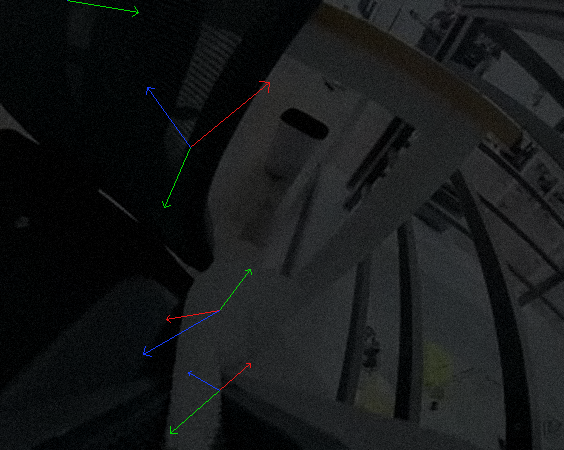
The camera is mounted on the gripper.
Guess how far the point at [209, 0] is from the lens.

0.17 m

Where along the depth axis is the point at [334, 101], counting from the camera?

2.56 m

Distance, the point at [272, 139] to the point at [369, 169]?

0.45 m

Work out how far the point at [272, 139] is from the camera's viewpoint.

1.31 m

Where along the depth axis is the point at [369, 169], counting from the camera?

1.19 m

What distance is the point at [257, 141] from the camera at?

1.54 m

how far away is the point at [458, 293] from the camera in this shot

1.28 m

